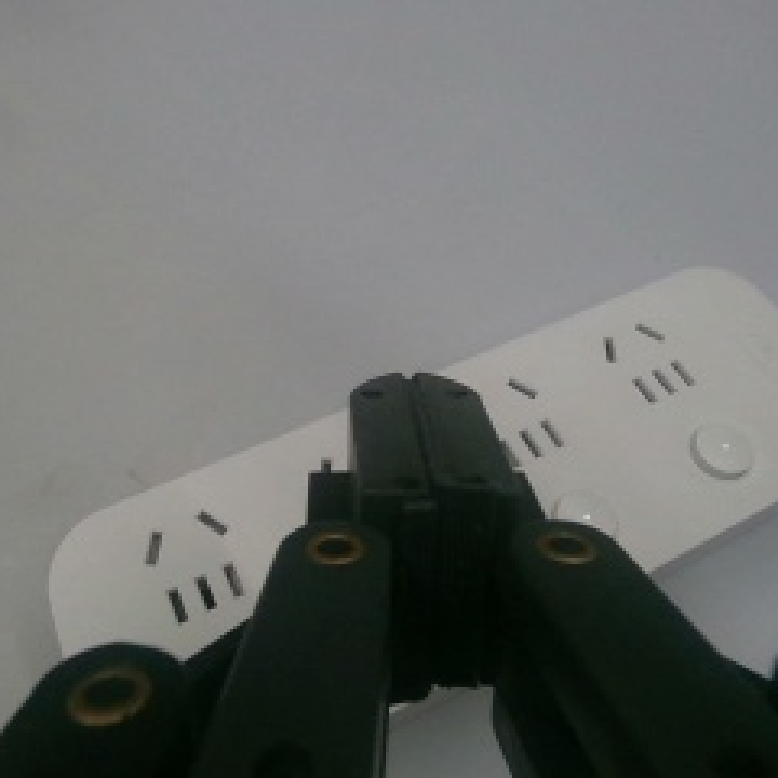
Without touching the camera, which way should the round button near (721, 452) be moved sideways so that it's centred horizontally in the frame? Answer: left
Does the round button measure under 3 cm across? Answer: yes
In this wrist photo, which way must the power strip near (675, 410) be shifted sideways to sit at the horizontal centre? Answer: left
